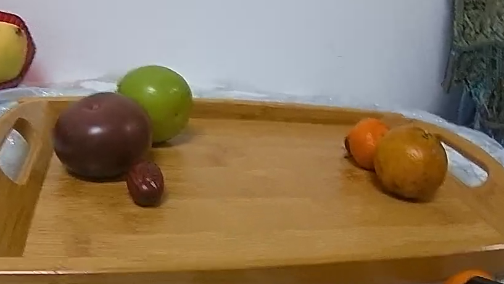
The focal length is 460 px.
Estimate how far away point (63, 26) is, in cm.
62.1
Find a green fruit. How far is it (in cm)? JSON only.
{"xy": [156, 103], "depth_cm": 32.0}
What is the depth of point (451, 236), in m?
0.267
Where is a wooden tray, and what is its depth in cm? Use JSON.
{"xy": [247, 217], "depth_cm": 26.5}
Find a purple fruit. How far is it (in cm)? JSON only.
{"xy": [102, 135], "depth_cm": 26.9}
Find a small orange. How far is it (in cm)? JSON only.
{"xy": [366, 141], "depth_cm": 33.6}
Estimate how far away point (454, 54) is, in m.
0.699
